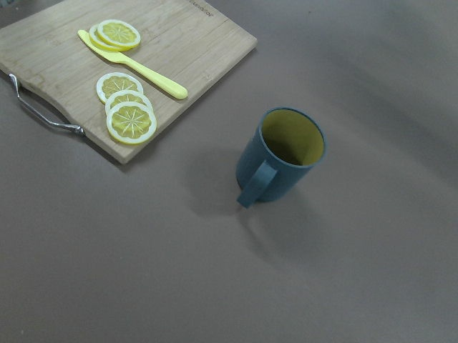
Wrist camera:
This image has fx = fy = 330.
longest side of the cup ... 12.1 centimeters.
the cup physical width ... 7.2 centimeters.
